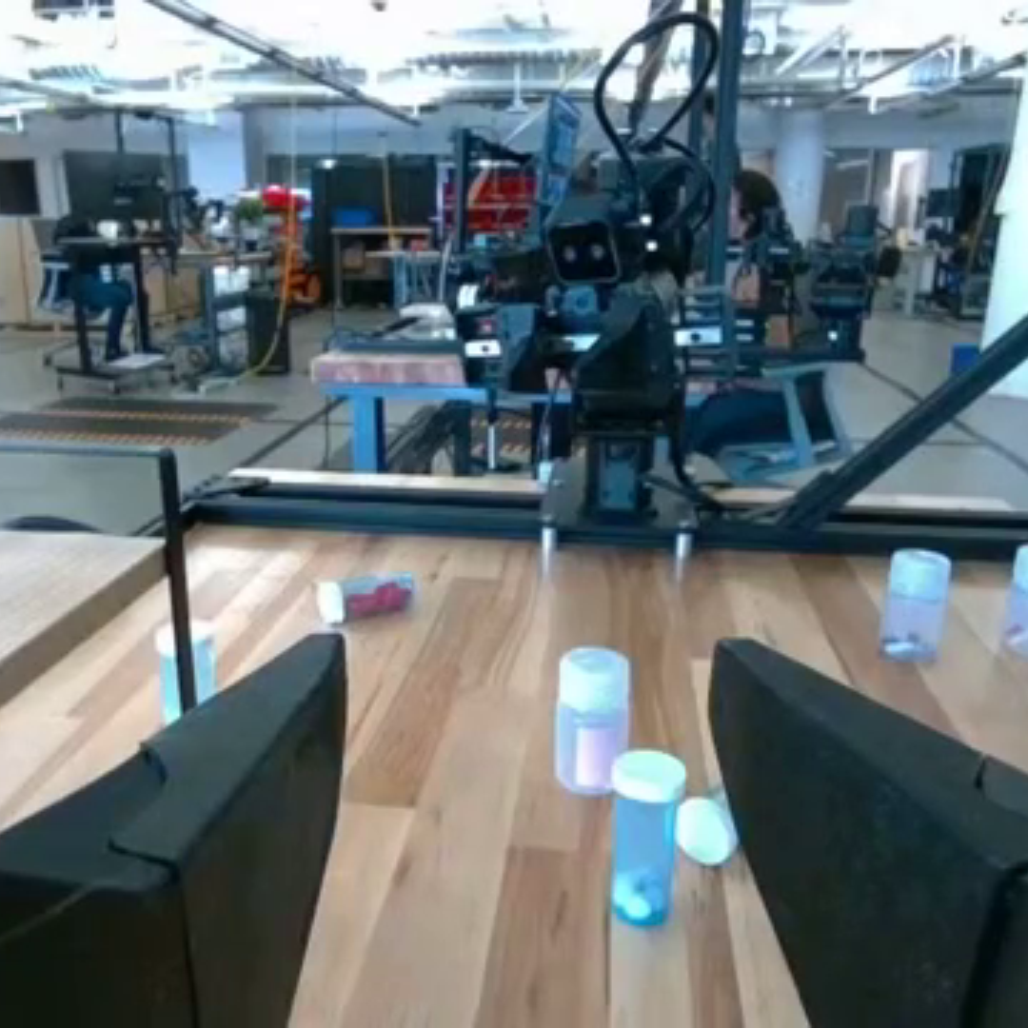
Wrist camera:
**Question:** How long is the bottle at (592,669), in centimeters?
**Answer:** Approx. 6.7 cm

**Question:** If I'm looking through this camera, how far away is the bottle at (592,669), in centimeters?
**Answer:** Approx. 41.8 cm

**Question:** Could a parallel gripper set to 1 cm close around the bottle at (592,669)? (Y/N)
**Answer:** N

